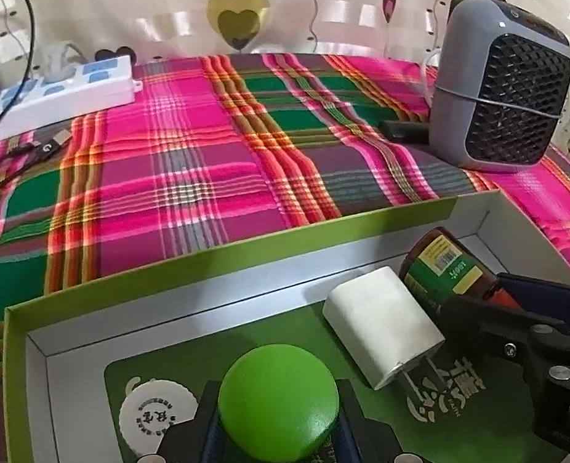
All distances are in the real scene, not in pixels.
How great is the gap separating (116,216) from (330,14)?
362mm

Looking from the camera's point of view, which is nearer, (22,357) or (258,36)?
(22,357)

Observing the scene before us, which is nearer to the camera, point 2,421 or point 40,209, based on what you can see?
point 2,421

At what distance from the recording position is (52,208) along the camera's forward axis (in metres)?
0.192

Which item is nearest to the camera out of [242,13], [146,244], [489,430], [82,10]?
[489,430]

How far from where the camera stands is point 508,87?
0.211 m

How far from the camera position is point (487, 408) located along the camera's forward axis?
0.129 meters

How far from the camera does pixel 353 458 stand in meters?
0.073

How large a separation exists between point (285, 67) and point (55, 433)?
38.2cm

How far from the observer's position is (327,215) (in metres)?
0.207

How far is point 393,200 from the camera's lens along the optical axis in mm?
225

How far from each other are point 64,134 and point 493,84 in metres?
0.298

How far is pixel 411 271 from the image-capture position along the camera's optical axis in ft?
0.508

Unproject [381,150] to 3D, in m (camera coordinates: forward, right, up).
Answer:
(0.255, 0.067, 0.058)

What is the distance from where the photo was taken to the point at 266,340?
0.472ft

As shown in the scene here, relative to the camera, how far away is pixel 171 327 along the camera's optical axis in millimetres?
144

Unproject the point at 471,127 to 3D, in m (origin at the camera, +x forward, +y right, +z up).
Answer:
(0.230, 0.125, 0.074)

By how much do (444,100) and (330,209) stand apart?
4.56 inches

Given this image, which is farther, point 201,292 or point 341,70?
point 341,70

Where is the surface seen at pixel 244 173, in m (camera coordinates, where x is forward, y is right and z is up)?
(0.223, -0.024, 0.035)

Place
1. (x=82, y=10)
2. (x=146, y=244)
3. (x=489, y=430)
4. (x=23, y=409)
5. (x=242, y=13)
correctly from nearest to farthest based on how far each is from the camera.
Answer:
1. (x=23, y=409)
2. (x=489, y=430)
3. (x=146, y=244)
4. (x=82, y=10)
5. (x=242, y=13)

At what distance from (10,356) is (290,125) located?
0.239 metres

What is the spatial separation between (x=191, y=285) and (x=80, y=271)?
0.066 m
